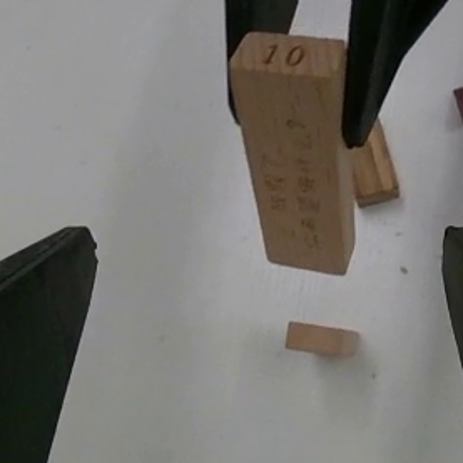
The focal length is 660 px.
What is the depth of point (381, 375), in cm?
41.9
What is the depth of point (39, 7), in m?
0.54
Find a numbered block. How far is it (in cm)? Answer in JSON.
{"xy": [286, 77], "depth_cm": 15.0}
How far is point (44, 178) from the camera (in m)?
0.50
